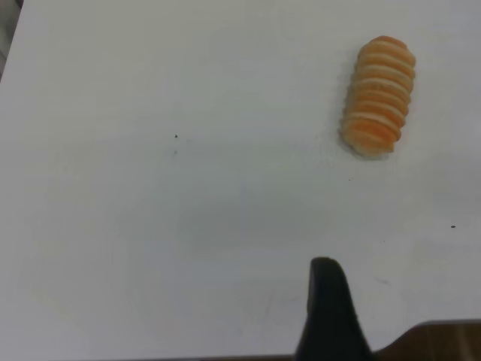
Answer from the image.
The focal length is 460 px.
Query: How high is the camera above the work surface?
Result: around 42cm
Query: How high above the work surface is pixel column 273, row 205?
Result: around 0cm
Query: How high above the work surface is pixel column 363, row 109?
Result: around 4cm
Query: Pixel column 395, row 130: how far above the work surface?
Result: around 3cm
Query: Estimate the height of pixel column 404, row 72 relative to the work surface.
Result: around 3cm
